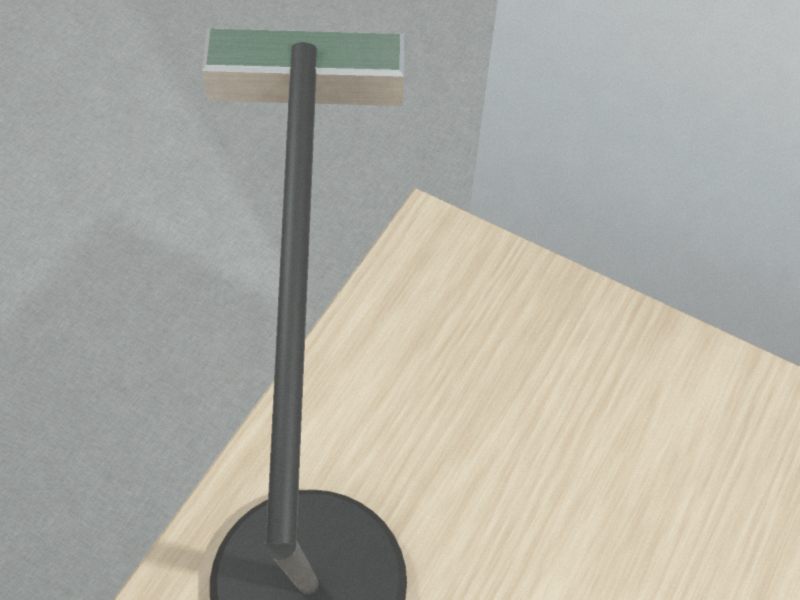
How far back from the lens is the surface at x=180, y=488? 170 centimetres.
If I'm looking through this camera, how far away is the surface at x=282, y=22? 225 centimetres.
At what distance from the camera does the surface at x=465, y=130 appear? 211 centimetres.
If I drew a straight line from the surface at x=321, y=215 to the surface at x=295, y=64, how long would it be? 149 centimetres.
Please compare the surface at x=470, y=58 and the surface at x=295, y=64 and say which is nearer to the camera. The surface at x=295, y=64.
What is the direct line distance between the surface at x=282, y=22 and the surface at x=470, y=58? 38 centimetres.
